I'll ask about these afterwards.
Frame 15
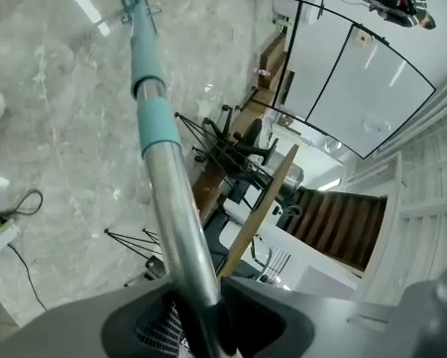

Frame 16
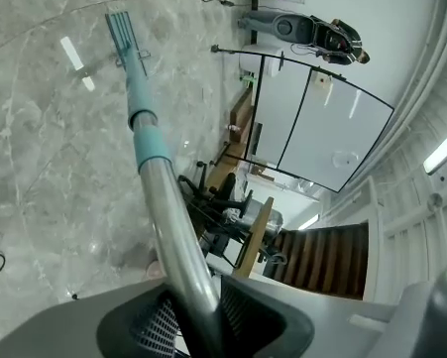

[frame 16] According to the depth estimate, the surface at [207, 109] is 4.7 ft from the camera.
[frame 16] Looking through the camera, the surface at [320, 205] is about 12.7 ft away.
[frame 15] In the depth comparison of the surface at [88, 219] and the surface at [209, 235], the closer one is the surface at [88, 219].
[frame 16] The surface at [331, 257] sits 7.2 ft from the camera.
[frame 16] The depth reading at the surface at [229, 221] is 4.4 ft.
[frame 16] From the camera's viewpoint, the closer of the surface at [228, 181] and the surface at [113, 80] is the surface at [113, 80].
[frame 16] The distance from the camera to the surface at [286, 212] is 14.9 ft.
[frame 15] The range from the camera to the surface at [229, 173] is 4.7 ft.
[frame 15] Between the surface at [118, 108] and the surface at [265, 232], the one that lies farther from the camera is the surface at [265, 232].
